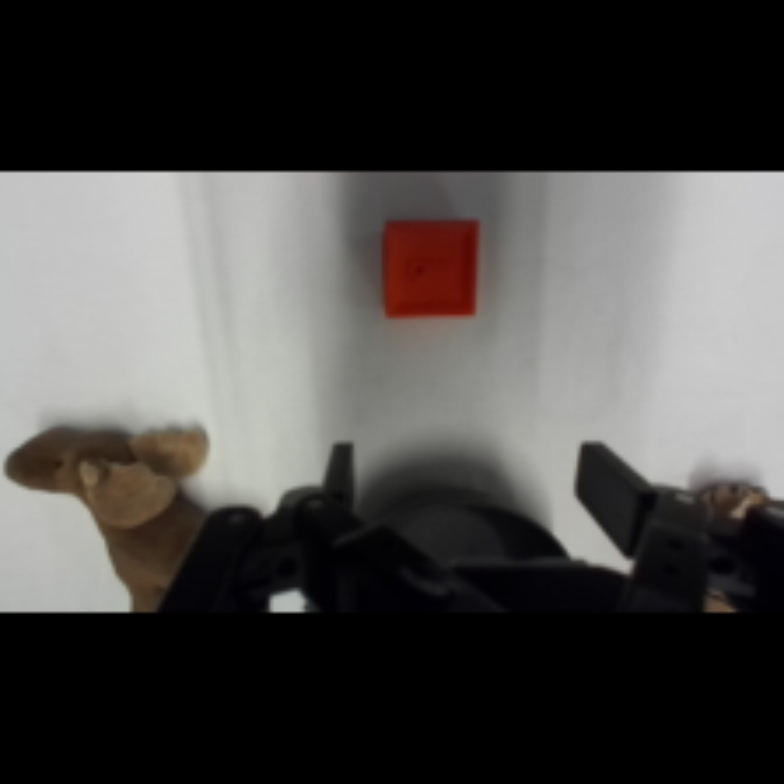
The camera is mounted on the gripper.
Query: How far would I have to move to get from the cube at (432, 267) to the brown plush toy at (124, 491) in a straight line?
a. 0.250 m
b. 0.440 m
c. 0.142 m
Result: a
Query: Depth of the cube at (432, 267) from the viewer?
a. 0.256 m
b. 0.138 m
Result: a
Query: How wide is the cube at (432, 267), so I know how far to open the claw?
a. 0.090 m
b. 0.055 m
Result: b
